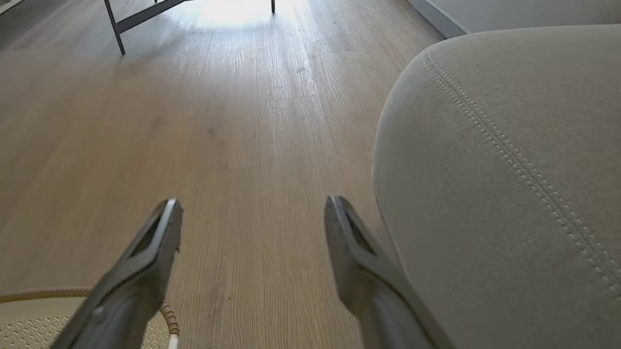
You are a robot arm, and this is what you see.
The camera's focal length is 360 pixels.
Input: Checking: how far is the seat at pixel <511, 179> from my camera right now in cm? No need to be exact.
Output: 30
Input: What distance is the spot at pixel <443, 187> from the camera at in cm? No need to be exact.
Output: 37
Input: camera to the spot at pixel <12, 257> distance pls
I need it in cm. No need to be exact.
Output: 60
